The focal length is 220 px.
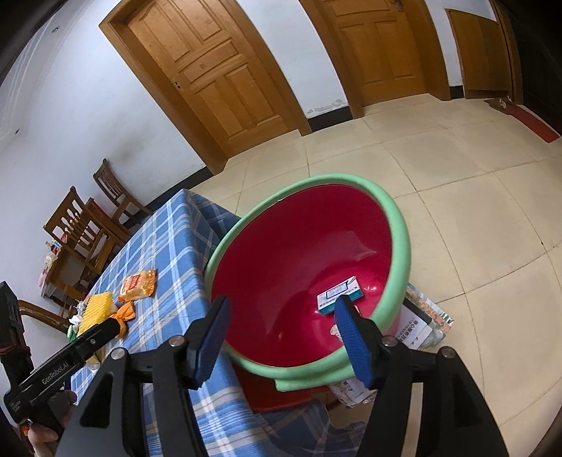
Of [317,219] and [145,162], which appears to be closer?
[317,219]

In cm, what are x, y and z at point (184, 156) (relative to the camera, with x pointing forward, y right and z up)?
(175.0, -90.9, 82.4)

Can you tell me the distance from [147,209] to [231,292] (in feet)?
7.834

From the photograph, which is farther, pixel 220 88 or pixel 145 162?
pixel 145 162

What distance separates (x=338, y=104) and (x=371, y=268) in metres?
1.506

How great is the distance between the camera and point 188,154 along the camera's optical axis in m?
1.738

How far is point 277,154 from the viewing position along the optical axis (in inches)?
61.51

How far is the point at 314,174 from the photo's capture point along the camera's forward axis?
1206 mm

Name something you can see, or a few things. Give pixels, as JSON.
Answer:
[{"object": "small white-and-teal box", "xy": [339, 294]}]

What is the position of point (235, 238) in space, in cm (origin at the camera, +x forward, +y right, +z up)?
(30.9, -6.7, 0.8)

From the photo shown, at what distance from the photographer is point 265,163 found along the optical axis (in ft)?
5.126

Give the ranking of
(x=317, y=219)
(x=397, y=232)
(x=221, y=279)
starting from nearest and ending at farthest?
(x=397, y=232)
(x=221, y=279)
(x=317, y=219)

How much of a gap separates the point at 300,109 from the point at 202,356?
5.644 ft

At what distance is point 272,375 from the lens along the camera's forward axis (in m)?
0.162

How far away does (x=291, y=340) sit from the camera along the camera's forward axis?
0.365 m

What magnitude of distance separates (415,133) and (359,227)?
48.59 inches

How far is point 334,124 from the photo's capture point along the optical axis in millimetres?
1484

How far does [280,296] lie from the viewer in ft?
1.304
